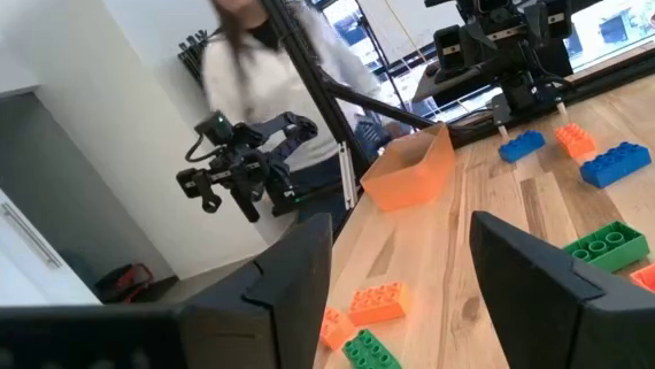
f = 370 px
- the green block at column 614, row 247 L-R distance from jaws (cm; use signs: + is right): 19.4
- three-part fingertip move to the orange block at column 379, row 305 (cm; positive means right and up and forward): -0.1, -22.3, 22.0
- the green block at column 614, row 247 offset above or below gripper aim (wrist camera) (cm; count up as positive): -12.0
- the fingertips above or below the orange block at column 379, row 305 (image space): above
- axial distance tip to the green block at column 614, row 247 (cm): 17.0
